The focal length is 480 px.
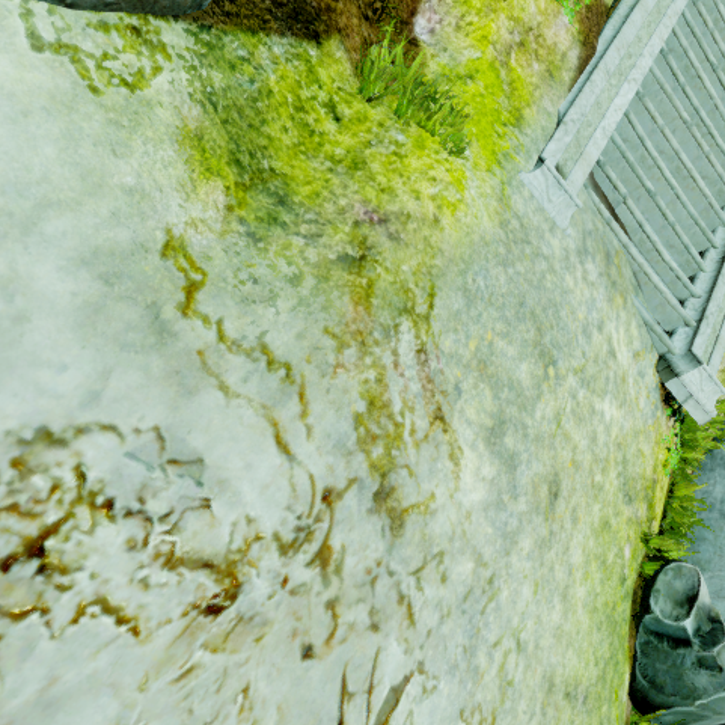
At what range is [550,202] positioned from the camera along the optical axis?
12.9 ft

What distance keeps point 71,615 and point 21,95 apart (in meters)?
1.91

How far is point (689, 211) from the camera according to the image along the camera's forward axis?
525cm

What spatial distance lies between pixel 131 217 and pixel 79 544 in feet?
4.27

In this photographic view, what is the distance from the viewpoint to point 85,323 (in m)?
1.99

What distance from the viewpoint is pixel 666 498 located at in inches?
215

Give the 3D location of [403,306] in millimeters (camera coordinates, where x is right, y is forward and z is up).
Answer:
(240, 2710, 301)

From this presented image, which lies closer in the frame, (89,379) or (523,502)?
(89,379)

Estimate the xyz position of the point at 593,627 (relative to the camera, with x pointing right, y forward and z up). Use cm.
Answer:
(181, 346, -208)

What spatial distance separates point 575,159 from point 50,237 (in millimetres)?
4070

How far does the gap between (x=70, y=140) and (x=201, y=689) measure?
220 centimetres

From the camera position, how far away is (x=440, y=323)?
9.33ft

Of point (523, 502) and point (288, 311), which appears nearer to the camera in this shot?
point (288, 311)

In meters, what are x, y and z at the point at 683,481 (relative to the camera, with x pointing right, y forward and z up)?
(3.74, 5.17, -1.39)

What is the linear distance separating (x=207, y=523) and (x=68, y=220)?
4.24 feet

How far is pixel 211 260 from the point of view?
2299 millimetres

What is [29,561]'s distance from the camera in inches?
69.1

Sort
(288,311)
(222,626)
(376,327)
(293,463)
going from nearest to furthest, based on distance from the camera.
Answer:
(222,626), (293,463), (288,311), (376,327)

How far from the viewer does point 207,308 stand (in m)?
2.24

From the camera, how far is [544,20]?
14.5ft

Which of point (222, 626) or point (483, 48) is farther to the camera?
point (483, 48)

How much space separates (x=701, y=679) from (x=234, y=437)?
4.18 meters

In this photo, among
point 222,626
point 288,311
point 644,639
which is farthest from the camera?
point 644,639
